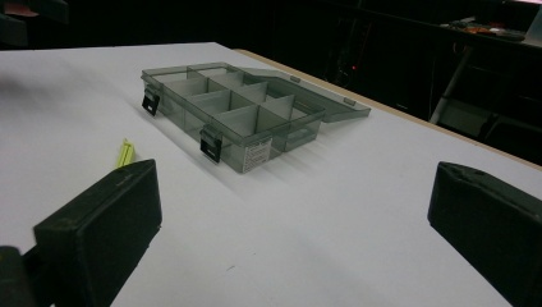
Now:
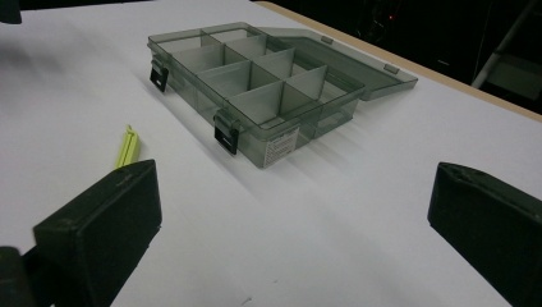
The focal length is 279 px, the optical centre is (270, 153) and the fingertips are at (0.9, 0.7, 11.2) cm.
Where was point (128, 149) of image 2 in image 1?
[125, 158]
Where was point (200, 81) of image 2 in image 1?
[188, 103]
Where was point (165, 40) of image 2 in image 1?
[157, 73]
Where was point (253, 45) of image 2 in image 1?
[233, 79]
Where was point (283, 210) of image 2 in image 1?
[260, 204]
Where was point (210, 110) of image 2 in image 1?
[195, 130]
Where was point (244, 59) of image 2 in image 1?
[225, 89]
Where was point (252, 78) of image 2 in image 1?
[232, 104]
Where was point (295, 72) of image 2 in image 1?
[269, 99]
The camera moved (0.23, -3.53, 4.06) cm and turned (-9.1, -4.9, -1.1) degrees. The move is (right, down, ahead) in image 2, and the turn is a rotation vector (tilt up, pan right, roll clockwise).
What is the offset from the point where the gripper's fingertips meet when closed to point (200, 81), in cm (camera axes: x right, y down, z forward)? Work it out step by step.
Match in image 1: (188, 103)
Lens distortion: small
Without the rotation = (188, 103) rotated by (9.1, 4.9, 1.1) degrees = (212, 56)
Disparity in y = 56 − 81 = -25 px
Pixels from centre = 56 − 153 = -97 px
Depth = (focal length × move down − pixels from centre × move ahead) / disparity = (279 × (-3.53) − (-97) × 4.06) / (-25) = (-984.87 − (-393.82)) / (-25) = -591.05 / (-25) = 23.6 cm
Right of the camera = (x − centre x) × depth / focal length = (200 − 270) × 23.6 / 279 = -5.9 cm
Down from the camera = (y − centre y) × depth / focal length = (81 − 153) × 23.6 / 279 = -6.1 cm
From the fingertips = (right, down, depth) − fingertips = (-5.9, -6.1, 23.6) − (0.9, 0.7, 11.2) = (-6.8, -6.8, 12.4) cm
Between the fingers? no
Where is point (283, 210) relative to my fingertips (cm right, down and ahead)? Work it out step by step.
Match in image 1: (260, 204)
Lens distortion: small
Without the rotation = (260, 204) rotated by (9.1, 4.9, 1.1) degrees = (283, 159)
Disparity in y = 159 − 210 = -51 px
Pixels from centre = 159 − 153 = 6 px
Depth = (focal length × move down − pixels from centre × move ahead) / disparity = (279 × (-3.53) − 6 × 4.06) / (-51) = (-984.87 − 24.36) / (-51) = -1009.23 / (-51) = 19.8 cm
Right of the camera = (x − centre x) × depth / focal length = (283 − 270) × 19.8 / 279 = 0.9 cm
Down from the camera = (y − centre y) × depth / focal length = (210 − 153) × 19.8 / 279 = 4.0 cm
From the fingertips = (right, down, depth) − fingertips = (0.9, 4.0, 19.8) − (0.9, 0.7, 11.2) = (0.0, 3.3, 8.6) cm
Between the fingers? no
